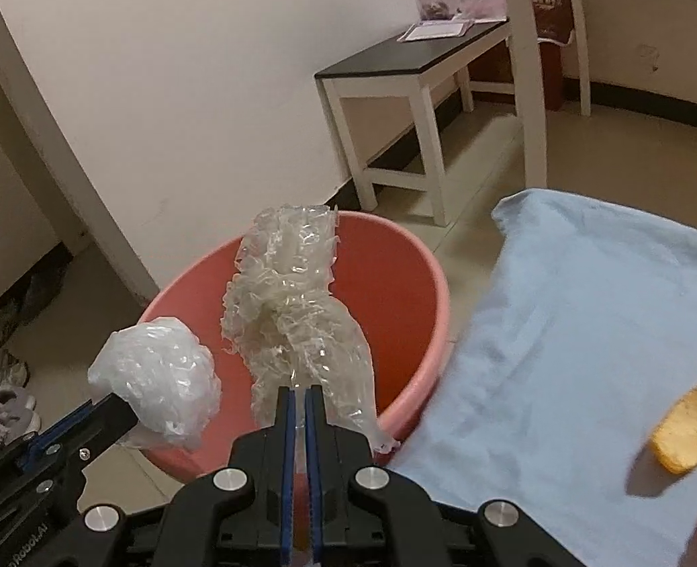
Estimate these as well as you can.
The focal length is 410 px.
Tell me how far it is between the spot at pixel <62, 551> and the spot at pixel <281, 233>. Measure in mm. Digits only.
126
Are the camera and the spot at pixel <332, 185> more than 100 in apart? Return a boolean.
False
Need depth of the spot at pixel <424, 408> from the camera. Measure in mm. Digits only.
212
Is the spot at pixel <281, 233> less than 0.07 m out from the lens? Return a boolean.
False
